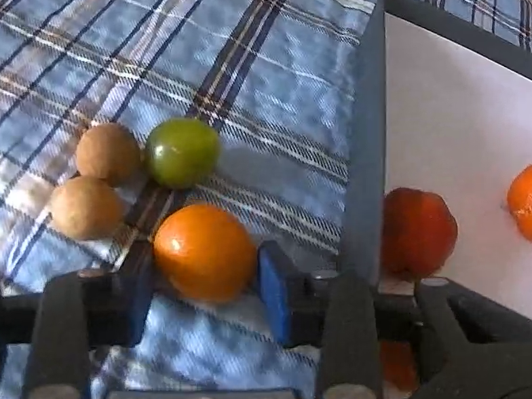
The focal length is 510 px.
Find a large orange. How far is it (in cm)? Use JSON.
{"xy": [203, 250], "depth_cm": 13.0}
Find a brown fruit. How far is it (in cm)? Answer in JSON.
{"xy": [87, 210], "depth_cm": 16.1}
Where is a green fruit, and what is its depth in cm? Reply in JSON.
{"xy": [181, 148], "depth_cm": 17.9}
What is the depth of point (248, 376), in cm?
14.9
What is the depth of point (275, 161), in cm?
20.9
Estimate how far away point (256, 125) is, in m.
0.220
